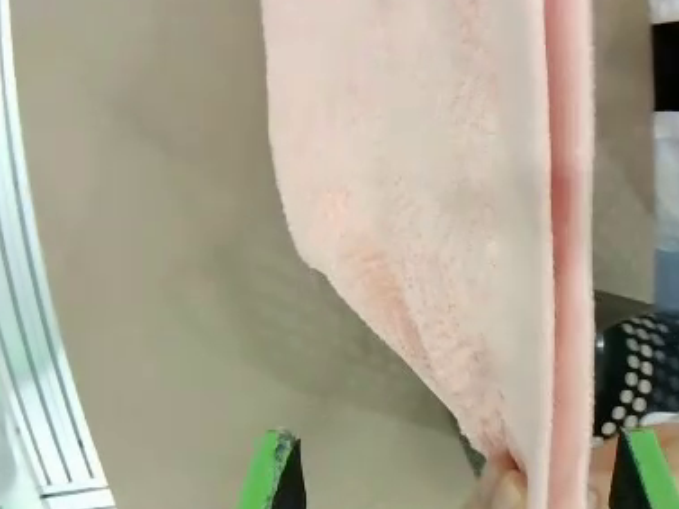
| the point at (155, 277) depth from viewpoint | 0.55 m |
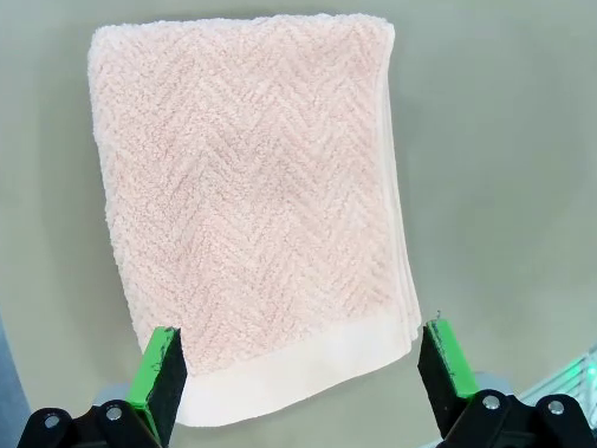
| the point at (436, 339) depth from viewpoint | 0.12 m |
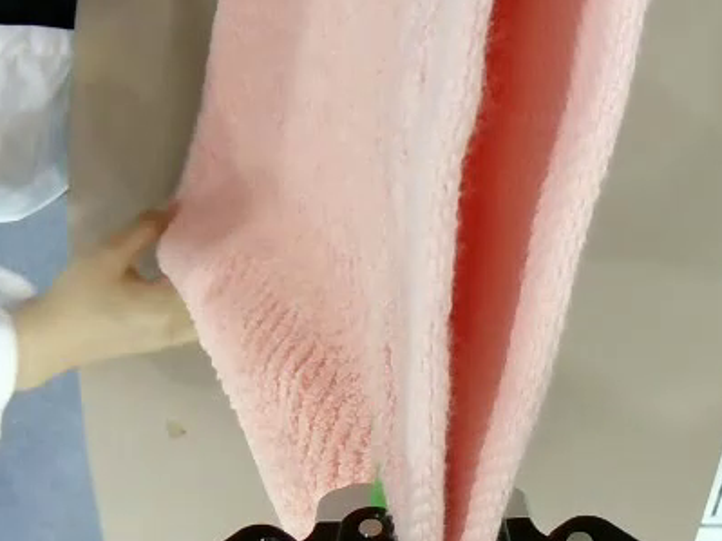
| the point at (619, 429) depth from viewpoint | 0.52 m |
